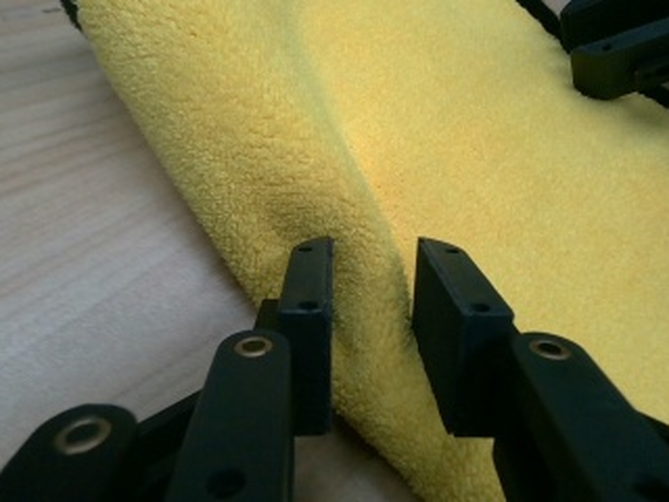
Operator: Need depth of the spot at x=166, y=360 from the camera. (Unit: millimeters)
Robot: 104
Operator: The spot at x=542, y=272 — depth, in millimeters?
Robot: 118
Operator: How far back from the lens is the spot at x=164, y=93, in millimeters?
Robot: 100
